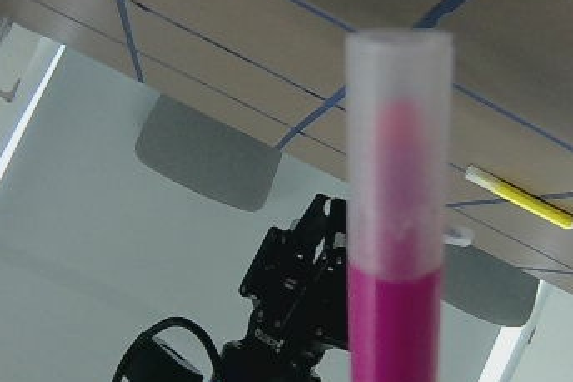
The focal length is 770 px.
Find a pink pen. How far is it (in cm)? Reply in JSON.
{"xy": [393, 302], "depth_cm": 12.9}
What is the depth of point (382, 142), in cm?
12.1
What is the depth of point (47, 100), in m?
2.396
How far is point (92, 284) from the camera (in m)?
2.458
